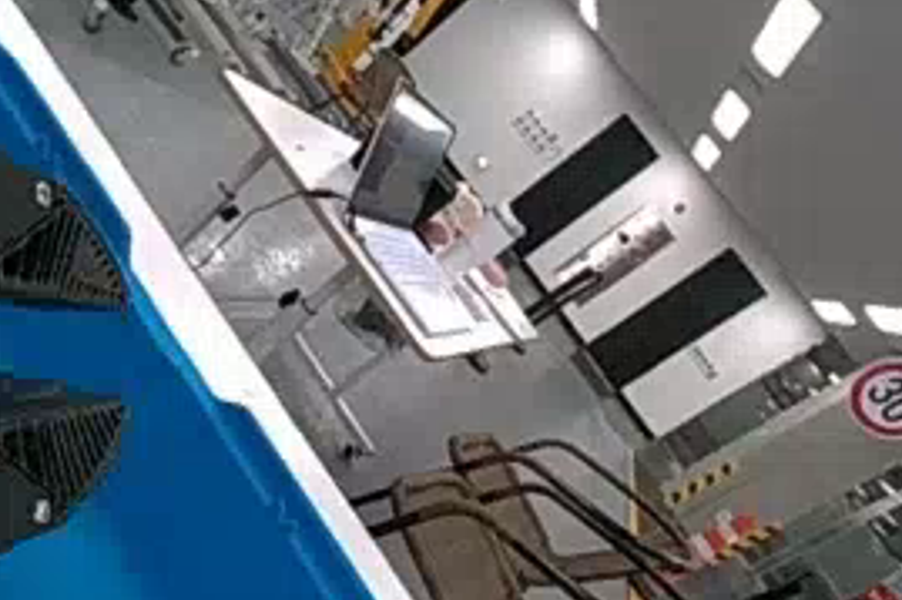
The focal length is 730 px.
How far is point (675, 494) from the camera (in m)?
7.652
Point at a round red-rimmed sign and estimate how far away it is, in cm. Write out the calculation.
Position in the image: (900, 393)
Edges: (896, 360), (896, 437)
Size in pixels = 437 - 360 = 77 px
True size: about 44.5 cm
Depth = focal length * true size / size in pixels = 730 * 44.5 / 77 = 421.9 cm
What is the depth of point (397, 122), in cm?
121.0
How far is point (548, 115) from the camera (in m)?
7.814
